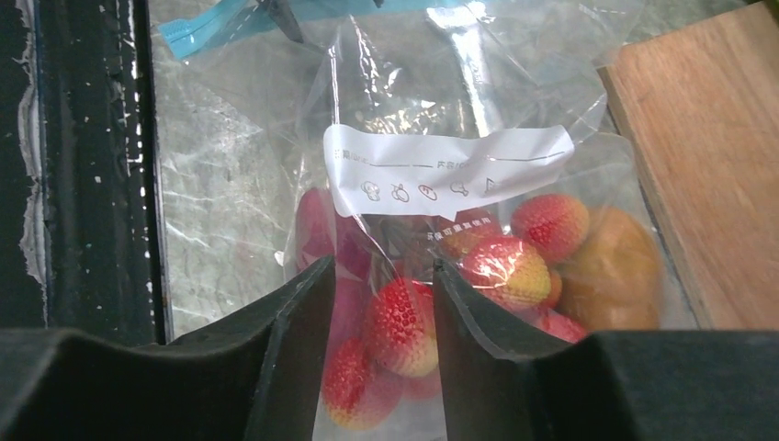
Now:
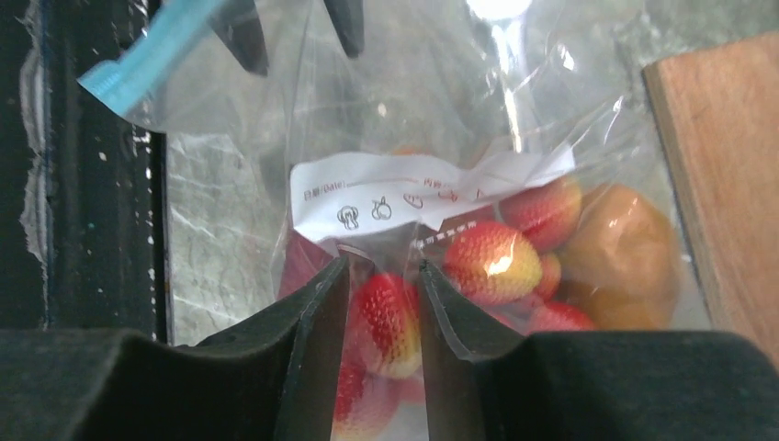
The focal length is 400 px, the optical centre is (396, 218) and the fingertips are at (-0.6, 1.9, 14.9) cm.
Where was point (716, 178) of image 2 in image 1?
[667, 153]
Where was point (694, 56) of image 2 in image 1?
[633, 47]
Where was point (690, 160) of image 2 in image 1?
[642, 138]
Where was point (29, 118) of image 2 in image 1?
[27, 148]
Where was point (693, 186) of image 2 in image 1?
[647, 161]
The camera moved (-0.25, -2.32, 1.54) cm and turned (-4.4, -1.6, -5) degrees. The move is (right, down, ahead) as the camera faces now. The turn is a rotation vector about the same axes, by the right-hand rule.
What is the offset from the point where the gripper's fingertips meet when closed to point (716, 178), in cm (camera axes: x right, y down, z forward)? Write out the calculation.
In image 1: (667, 153)
Lens distortion: small
With the camera's turn undone = (667, 153) rotated by (4.4, 1.6, 5) degrees = (694, 145)
Disparity in y = 145 - 178 = -33 px
Pixels from centre = 145 - 218 = -73 px
Depth = (focal length * move down - pixels from centre * move ahead) / disparity = (400 * (-2.32) - (-73) * 1.54) / (-33) = (-928 - (-112.42)) / (-33) = -815.58 / (-33) = 24.7 cm
Right of the camera ≈ 20.1 cm
Down from the camera ≈ -2.5 cm
From the fingertips = (right, down, depth) - fingertips = (20.1, -2.5, 24.7) - (-0.6, 1.9, 14.9) = (20.7, -4.4, 9.8) cm
Between the fingers? no
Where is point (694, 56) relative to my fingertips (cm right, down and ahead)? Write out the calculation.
In image 1: (633, 47)
Lens distortion: small
With the camera's turn undone = (633, 47) rotated by (4.4, 1.6, 5) degrees = (673, 29)
Disparity in y = 29 - 56 = -27 px
Pixels from centre = 29 - 218 = -189 px
Depth = (focal length * move down - pixels from centre * move ahead) / disparity = (400 * (-2.32) - (-189) * 1.54) / (-27) = (-928 - (-291.06)) / (-27) = -636.94 / (-27) = 23.6 cm
Right of the camera ≈ 17.9 cm
Down from the camera ≈ -9.7 cm
From the fingertips = (right, down, depth) - fingertips = (17.9, -9.7, 23.6) - (-0.6, 1.9, 14.9) = (18.5, -11.6, 8.7) cm
Between the fingers? no
